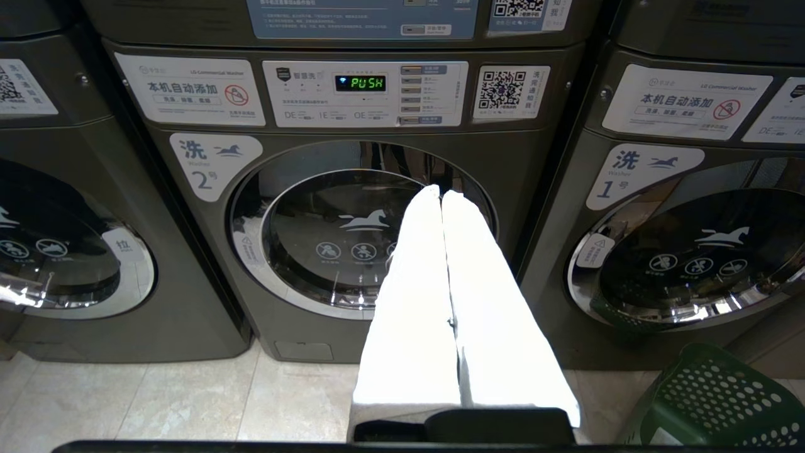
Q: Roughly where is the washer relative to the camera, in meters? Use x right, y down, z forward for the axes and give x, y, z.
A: (-0.677, 0.155, 0.958)
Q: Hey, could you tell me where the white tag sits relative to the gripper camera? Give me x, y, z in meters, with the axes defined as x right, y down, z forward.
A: (-0.298, -0.199, 0.578)
